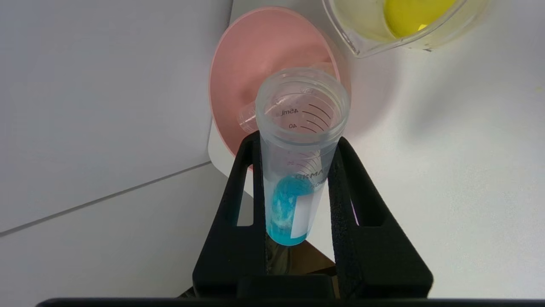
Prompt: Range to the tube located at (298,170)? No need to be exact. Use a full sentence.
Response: The distance from the camera to the tube located at (298,170) is 109 mm.

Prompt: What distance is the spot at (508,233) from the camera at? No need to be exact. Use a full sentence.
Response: The spot at (508,233) is at a depth of 224 mm.

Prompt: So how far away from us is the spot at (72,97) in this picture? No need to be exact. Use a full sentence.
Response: The estimated depth of the spot at (72,97) from the camera is 252 mm.

